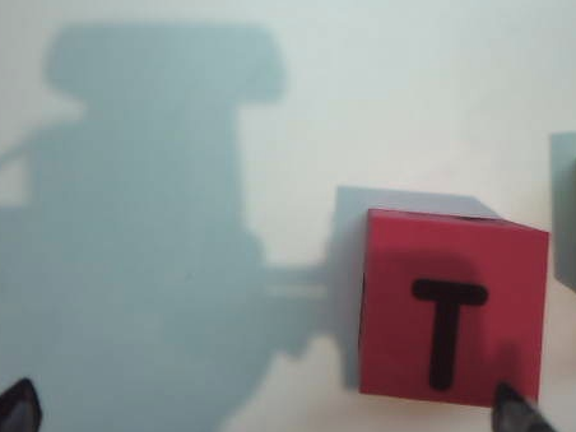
Prompt: If the red block @ (454, 312) were moved to the opposite side of the gripper, would it then be to the right of the gripper from the camera's view?
(A) yes
(B) no
Response: (B) no

Prompt: Which side of the image is free of the red block @ (454, 312), left or right?
(A) left
(B) right
Response: (A) left

